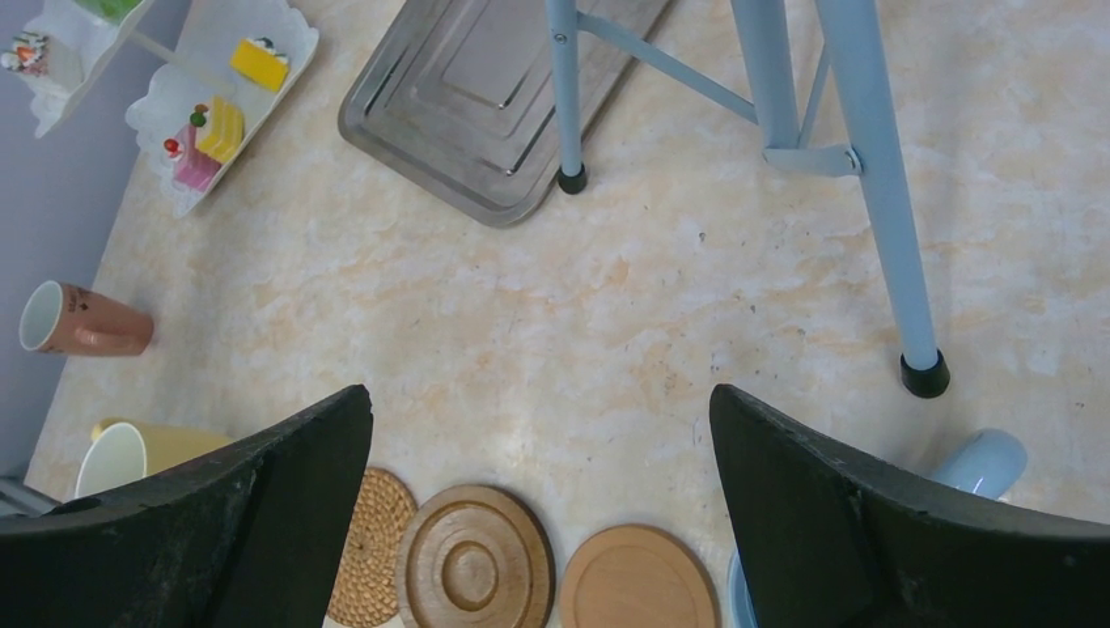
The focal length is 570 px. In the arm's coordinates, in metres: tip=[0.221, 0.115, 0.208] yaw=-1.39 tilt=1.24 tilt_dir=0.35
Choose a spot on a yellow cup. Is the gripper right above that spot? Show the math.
Yellow cup: at (136, 450)
Spot straight below the gripper: (703, 457)
Error right in the image ≈ -0.390 m
Error up in the image ≈ 0.013 m
Image right, in the arm's axes = (cos(yaw), sin(yaw)) = (cos(-1.39), sin(-1.39)) = (0.180, -0.984)
Image up, in the arm's axes = (-sin(yaw), cos(yaw)) = (0.984, 0.180)
Move = error right × image right + error up × image up = -0.390 × (0.180, -0.984) + 0.013 × (0.984, 0.180) = (-0.057, 0.386) m
Target = tip + move = (0.221, 0.115) + (-0.057, 0.386) = (0.164, 0.501) m
Length of the move = √((-0.057)² + 0.386²) = 0.390 m
Lined up (within 0.02 m)? 0.390 ≥ 0.02, so no
